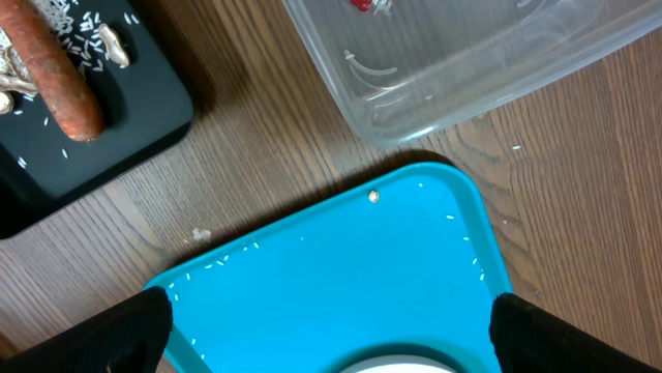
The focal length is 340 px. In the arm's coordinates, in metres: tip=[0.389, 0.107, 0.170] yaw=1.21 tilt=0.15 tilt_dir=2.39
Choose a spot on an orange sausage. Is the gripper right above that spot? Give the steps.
Orange sausage: at (69, 99)
Spot straight below the gripper: (319, 159)
Error right in the image ≈ -0.163 m
Error up in the image ≈ 0.047 m
Image right, in the arm's axes = (cos(yaw), sin(yaw)) = (cos(1.21), sin(1.21)) = (0.353, 0.936)
Image up, in the arm's axes = (-sin(yaw), cos(yaw)) = (-0.936, 0.353)
Move = error right × image right + error up × image up = -0.163 × (0.353, 0.936) + 0.047 × (-0.936, 0.353) = (-0.102, -0.136) m
Target = tip + move = (0.389, 0.107) + (-0.102, -0.136) = (0.287, -0.029) m
Distance to move = √((-0.102)² + (-0.136)²) = 0.170 m
Lined up (within 0.02 m)? 0.170 ≥ 0.02, so no
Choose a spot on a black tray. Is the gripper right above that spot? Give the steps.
Black tray: at (141, 93)
Spot straight below the gripper: (319, 159)
Error right in the image ≈ -0.128 m
Error up in the image ≈ 0.050 m
Image right, in the arm's axes = (cos(yaw), sin(yaw)) = (cos(1.21), sin(1.21)) = (0.353, 0.936)
Image up, in the arm's axes = (-sin(yaw), cos(yaw)) = (-0.936, 0.353)
Move = error right × image right + error up × image up = -0.128 × (0.353, 0.936) + 0.050 × (-0.936, 0.353) = (-0.092, -0.102) m
Target = tip + move = (0.389, 0.107) + (-0.092, -0.102) = (0.297, 0.005) m
Distance to move = √((-0.092)² + (-0.102)²) = 0.137 m
Lined up (within 0.02 m)? 0.137 ≥ 0.02, so no
